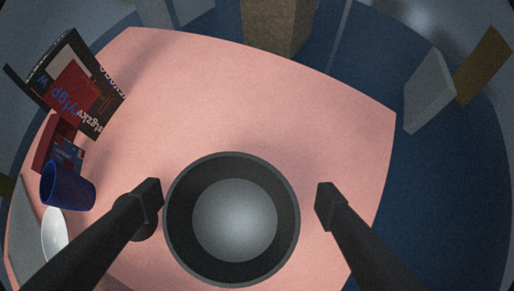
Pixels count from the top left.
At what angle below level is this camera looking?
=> 65°.
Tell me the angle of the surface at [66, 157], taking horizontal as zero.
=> 90°.
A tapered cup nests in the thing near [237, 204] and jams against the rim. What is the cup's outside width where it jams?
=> 3.5 inches.
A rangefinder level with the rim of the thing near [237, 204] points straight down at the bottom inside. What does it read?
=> 1.2 inches.
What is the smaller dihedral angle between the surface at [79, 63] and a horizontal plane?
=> 90°.
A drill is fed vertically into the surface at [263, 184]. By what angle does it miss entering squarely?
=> 71°.
